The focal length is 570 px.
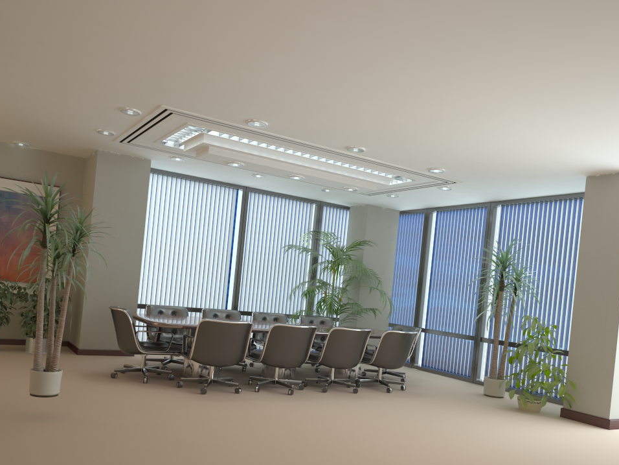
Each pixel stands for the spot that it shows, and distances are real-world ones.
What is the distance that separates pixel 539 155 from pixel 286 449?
4378 mm

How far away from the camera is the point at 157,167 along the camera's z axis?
9537mm

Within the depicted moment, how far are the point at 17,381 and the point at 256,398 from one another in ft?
8.45

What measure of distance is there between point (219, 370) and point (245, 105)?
3449mm

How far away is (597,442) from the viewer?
5.75m

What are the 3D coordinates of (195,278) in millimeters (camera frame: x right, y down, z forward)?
(-2017, 812, 10033)

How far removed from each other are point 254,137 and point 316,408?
328cm

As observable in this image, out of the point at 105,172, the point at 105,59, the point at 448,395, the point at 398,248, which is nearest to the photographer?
the point at 105,59

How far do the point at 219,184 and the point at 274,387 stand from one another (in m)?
4.35

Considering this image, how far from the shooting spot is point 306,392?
23.1 ft

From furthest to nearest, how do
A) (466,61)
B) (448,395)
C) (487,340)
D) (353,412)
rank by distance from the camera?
1. (487,340)
2. (448,395)
3. (353,412)
4. (466,61)

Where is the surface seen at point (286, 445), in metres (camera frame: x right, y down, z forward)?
(-0.19, 1.73, 4.50)

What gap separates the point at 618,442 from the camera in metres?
5.84

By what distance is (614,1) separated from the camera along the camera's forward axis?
11.0ft

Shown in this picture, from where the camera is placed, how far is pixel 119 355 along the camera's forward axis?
28.0ft

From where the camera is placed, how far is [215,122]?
21.3ft

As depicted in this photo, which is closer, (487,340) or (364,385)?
(364,385)

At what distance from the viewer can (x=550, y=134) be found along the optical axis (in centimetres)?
579

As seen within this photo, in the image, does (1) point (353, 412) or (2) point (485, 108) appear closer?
(2) point (485, 108)

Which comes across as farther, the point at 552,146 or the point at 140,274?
the point at 140,274

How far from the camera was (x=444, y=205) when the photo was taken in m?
10.5

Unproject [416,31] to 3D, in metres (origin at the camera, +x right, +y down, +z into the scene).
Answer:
(0.70, -1.31, 3.92)

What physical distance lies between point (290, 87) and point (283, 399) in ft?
11.2
